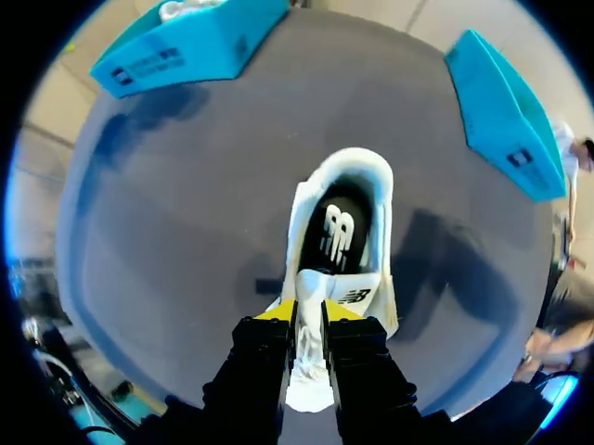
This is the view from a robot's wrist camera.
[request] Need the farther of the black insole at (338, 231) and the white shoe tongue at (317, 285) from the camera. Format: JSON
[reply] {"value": "black insole"}
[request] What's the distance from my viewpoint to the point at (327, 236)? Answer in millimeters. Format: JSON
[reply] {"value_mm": 184}
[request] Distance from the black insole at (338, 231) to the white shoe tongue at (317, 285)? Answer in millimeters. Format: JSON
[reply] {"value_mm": 74}
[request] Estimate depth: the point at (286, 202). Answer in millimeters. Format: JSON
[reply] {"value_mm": 221}
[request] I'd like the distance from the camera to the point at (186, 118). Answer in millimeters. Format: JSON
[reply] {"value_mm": 217}
